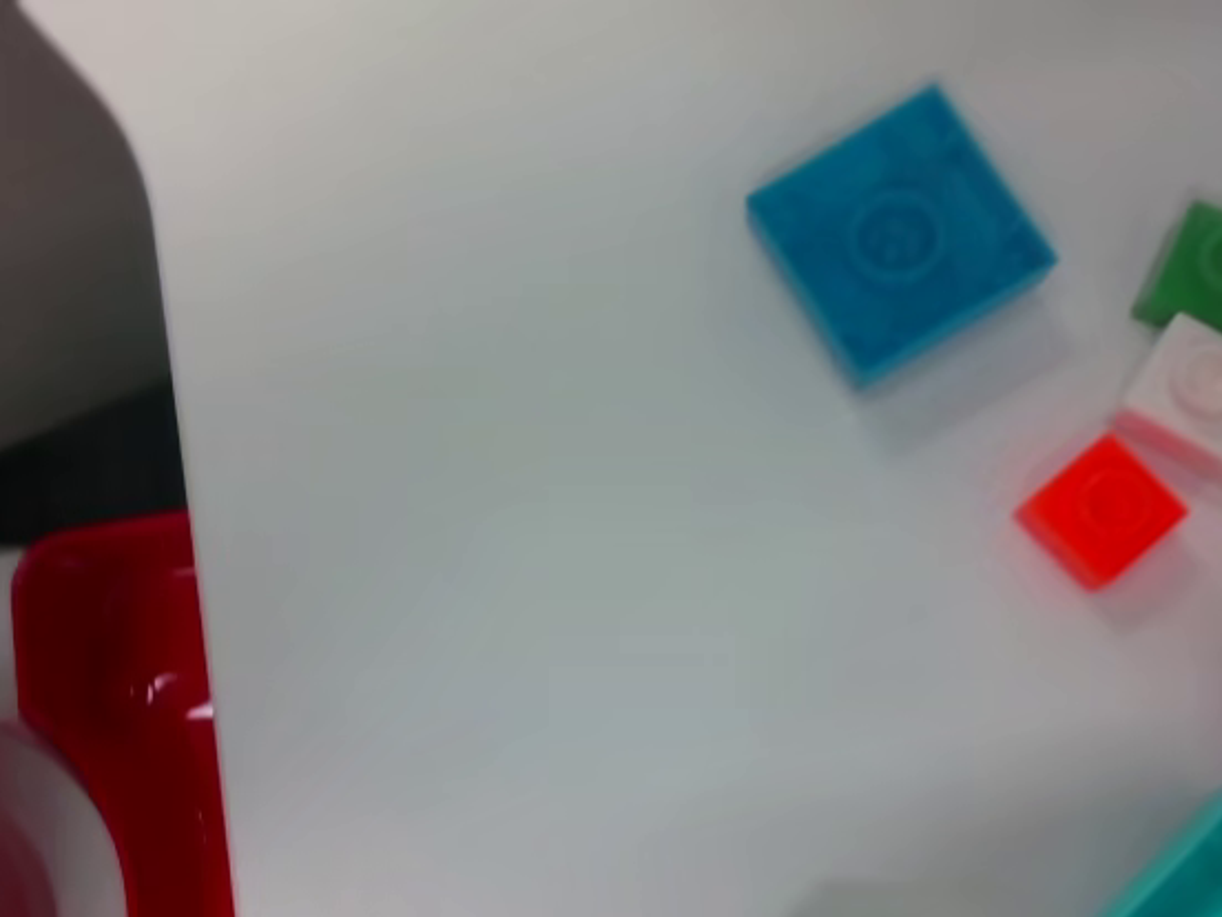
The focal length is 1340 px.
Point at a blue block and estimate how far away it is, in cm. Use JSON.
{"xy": [899, 238], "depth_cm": 19.3}
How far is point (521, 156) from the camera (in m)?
0.21
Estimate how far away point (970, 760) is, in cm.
18.8
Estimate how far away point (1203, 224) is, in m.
0.19
